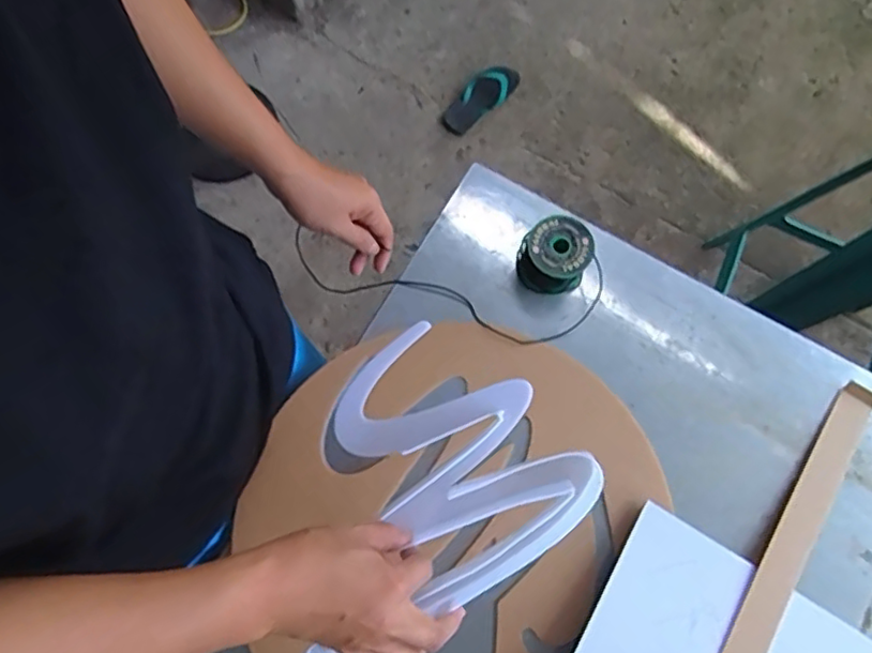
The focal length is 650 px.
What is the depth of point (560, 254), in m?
0.692
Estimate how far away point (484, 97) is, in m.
1.616
